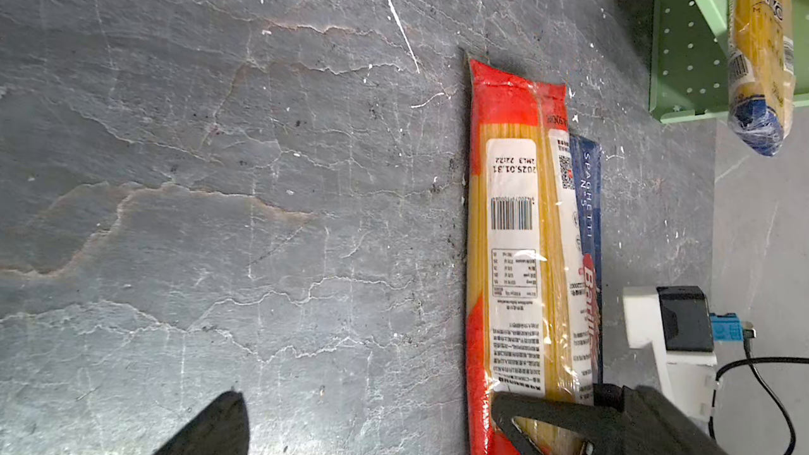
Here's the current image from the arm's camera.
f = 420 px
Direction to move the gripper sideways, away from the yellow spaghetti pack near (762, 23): left.
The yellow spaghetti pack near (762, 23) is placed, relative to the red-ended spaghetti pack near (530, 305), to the right in this shot.
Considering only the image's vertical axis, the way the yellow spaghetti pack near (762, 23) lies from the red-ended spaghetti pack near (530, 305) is up.
